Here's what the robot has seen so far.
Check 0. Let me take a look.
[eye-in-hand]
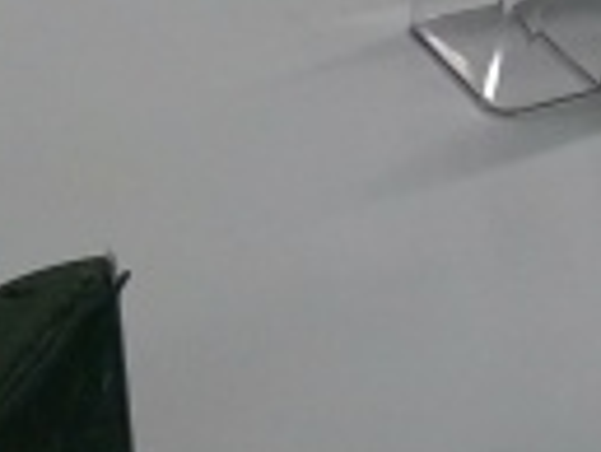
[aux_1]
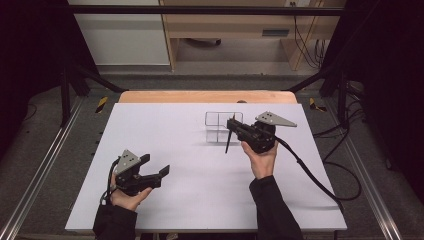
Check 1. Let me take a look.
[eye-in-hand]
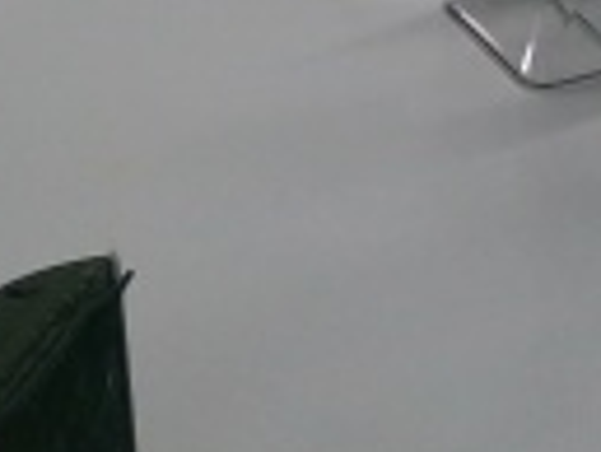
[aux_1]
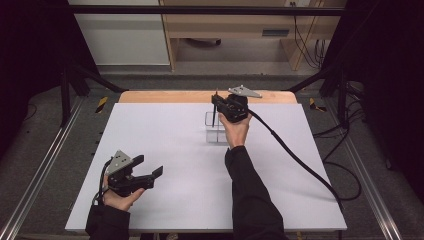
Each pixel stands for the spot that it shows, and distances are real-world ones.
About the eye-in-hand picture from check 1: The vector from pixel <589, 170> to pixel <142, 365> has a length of 15 centimetres.
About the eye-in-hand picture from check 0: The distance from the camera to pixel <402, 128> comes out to 31 centimetres.
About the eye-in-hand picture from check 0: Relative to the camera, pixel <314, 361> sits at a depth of 24 centimetres.
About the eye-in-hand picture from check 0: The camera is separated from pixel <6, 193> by 28 centimetres.
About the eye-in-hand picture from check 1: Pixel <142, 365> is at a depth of 24 centimetres.
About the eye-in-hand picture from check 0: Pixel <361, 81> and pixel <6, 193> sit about 12 centimetres from each other.
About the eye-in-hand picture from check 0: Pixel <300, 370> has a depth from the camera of 24 centimetres.
